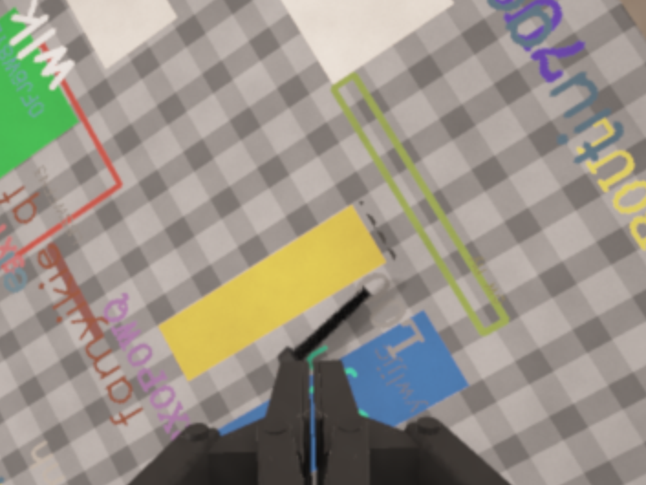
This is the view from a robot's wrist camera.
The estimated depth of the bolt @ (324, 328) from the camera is 221 millimetres.
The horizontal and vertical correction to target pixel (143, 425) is 71 millimetres to the left and 53 millimetres down.
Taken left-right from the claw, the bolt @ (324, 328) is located 6 millimetres to the right.
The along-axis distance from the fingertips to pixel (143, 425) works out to 82 millimetres.
